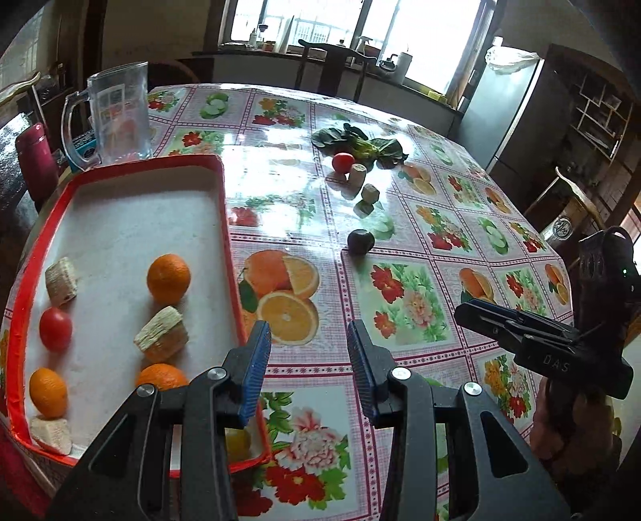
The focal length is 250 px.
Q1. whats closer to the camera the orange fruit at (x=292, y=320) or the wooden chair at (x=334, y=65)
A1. the orange fruit

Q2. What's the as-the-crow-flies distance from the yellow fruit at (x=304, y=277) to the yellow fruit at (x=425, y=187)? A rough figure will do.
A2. approximately 12 inches

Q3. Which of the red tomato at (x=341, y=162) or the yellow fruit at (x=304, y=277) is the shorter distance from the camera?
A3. the yellow fruit

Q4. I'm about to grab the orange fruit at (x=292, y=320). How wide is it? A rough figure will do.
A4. approximately 2 inches

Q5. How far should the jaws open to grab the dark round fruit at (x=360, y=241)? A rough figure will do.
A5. approximately 1 inch

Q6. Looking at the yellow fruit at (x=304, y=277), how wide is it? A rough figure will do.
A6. approximately 1 inch

